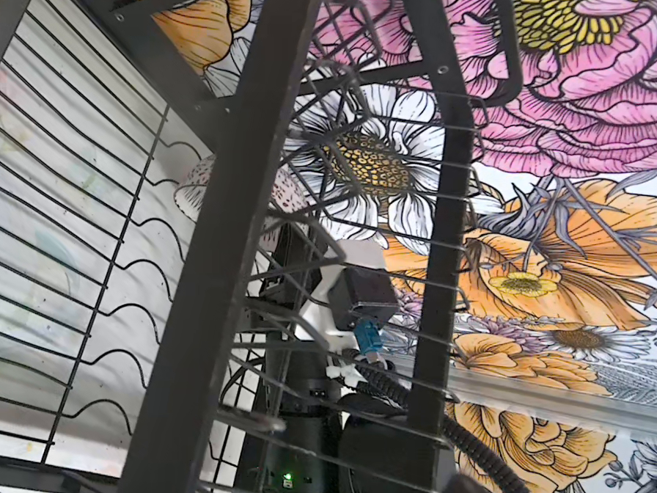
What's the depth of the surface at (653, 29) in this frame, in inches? Around 14.1 in.
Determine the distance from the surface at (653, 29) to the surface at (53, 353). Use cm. 43.8 cm or so.
